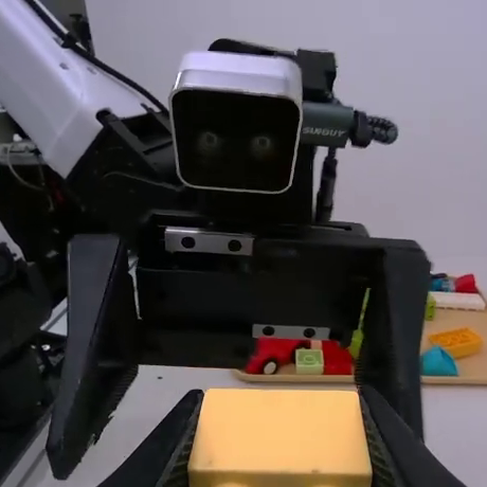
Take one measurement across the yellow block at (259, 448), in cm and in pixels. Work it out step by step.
Real size ≈ 3.0 cm
Endpoints: (193, 448), (366, 448)
Size in the image = 366 − 193 = 173 px
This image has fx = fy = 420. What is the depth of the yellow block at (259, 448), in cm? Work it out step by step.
Depth = focal length × real size / size in the image = 420 × 3.0 / 173 = 7.3 cm
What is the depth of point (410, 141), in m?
0.735
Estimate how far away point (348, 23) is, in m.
0.669
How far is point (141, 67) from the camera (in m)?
0.710
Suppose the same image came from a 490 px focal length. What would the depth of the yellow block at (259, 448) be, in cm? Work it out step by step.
Depth = focal length × real size / size in the image = 490 × 3.0 / 173 = 8.5 cm
